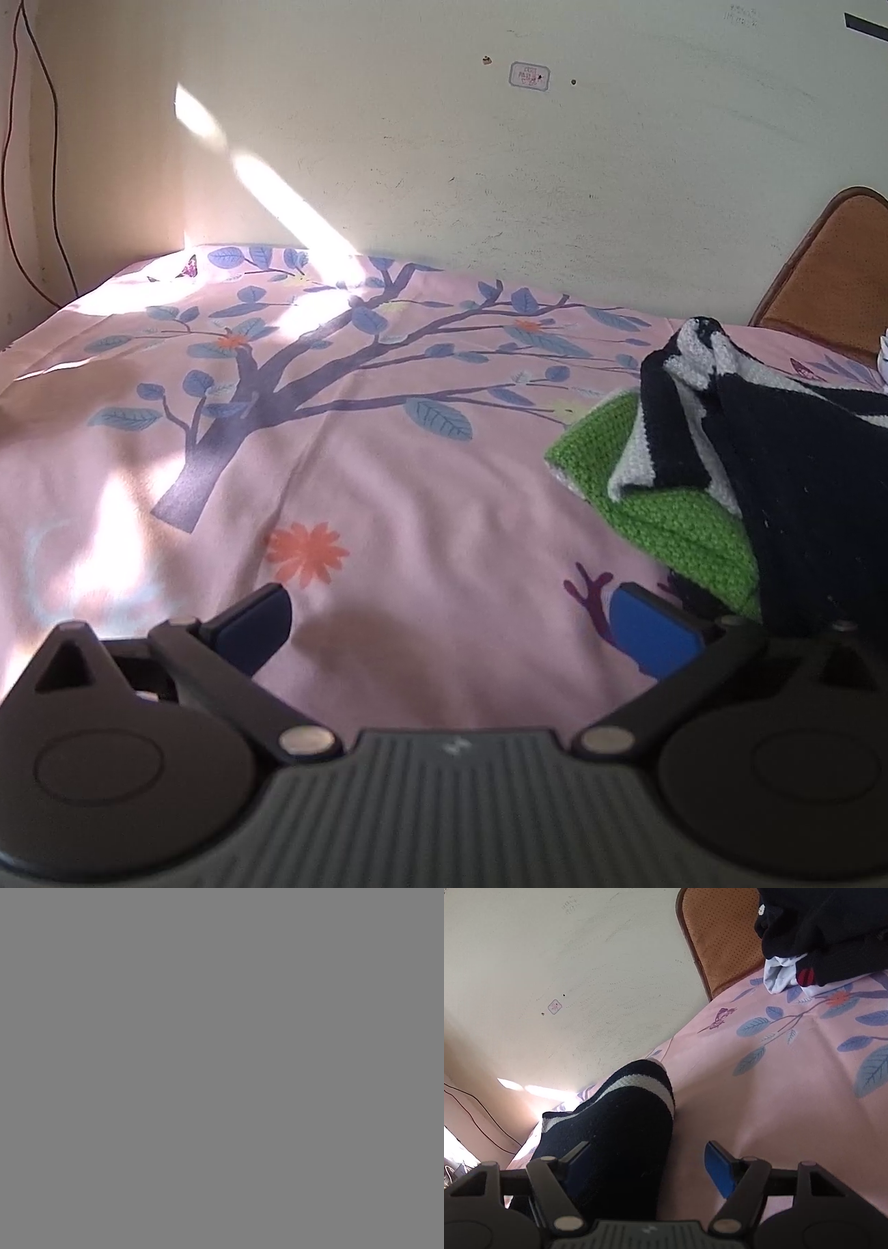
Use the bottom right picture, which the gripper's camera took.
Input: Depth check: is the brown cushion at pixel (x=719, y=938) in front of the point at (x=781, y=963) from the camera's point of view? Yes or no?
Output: No
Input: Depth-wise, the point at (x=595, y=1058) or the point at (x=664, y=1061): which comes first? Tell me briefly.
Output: It looks like the point at (x=664, y=1061) is nearer.
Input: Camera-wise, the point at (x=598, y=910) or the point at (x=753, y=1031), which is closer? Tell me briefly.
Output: The point at (x=753, y=1031) sits closer.
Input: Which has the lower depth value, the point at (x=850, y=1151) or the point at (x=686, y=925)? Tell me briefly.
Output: Going with the point at (x=850, y=1151).
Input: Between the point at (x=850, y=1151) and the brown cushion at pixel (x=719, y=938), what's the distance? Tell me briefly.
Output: Around 15.7 in, point to point.
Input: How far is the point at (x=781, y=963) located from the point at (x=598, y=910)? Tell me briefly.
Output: Roughly 13.5 in.
